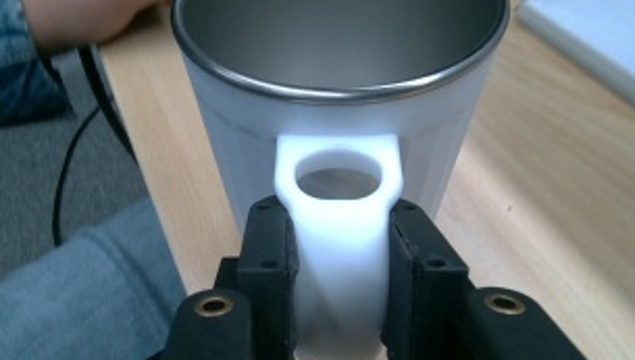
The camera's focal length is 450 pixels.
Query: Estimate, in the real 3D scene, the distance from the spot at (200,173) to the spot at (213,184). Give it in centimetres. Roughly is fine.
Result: They're about 1 cm apart.
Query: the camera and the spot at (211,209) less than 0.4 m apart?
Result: yes
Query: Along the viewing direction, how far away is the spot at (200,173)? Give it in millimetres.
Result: I'd say 227 mm.
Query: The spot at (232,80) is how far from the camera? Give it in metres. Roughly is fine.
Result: 0.09 m.
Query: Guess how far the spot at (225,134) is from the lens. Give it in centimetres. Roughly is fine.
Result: Around 12 cm.
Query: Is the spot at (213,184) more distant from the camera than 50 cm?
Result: no
